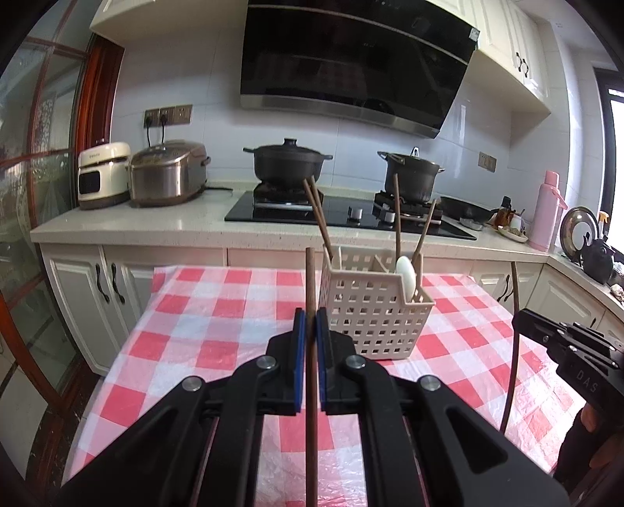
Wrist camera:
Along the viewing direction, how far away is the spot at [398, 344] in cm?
30.9 cm.
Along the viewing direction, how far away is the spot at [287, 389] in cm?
7.1 cm.
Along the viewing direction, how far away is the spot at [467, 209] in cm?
96.8 cm.
